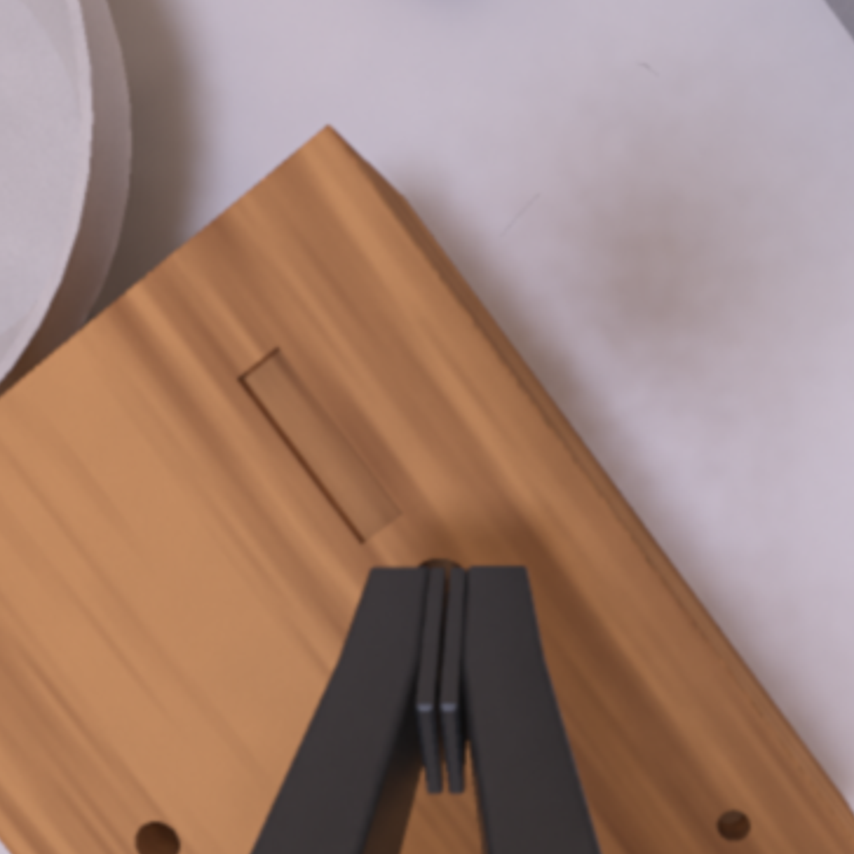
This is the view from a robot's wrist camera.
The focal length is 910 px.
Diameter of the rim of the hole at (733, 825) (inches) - 0.2 in
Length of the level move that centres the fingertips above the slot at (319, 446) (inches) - 1.3 in
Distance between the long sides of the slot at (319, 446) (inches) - 0.4 in
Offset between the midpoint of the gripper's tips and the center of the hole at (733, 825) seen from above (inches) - 2.4 in
